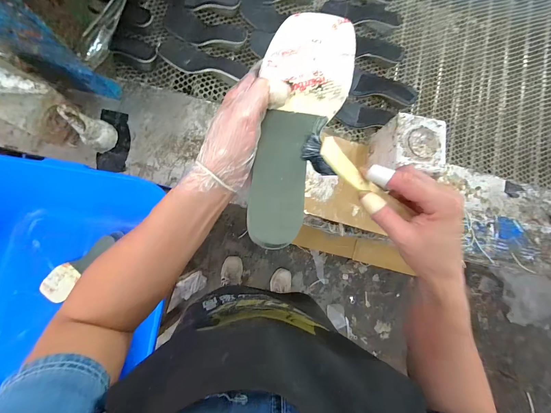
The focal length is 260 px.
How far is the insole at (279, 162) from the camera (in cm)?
23.2
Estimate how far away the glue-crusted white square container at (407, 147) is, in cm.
55.7
